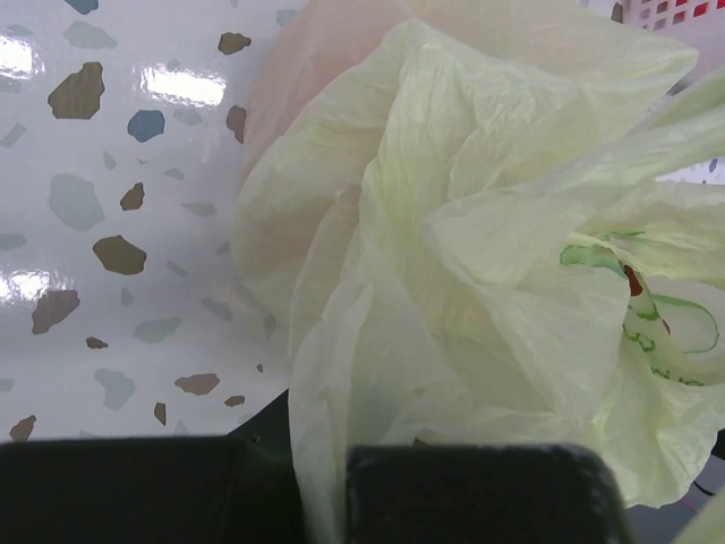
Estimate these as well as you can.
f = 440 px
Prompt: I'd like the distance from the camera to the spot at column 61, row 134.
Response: 0.174m

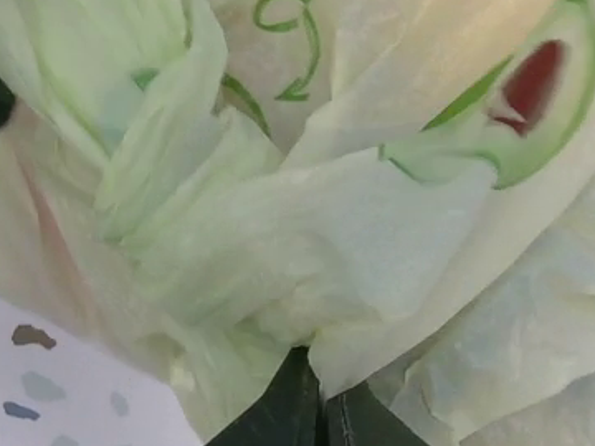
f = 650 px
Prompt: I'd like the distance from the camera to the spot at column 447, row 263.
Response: 0.121m

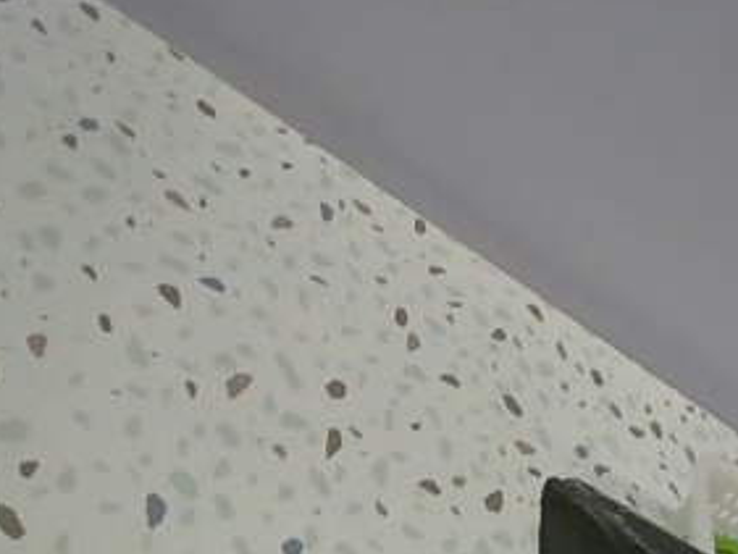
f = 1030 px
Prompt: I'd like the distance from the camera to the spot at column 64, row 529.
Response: 0.511m

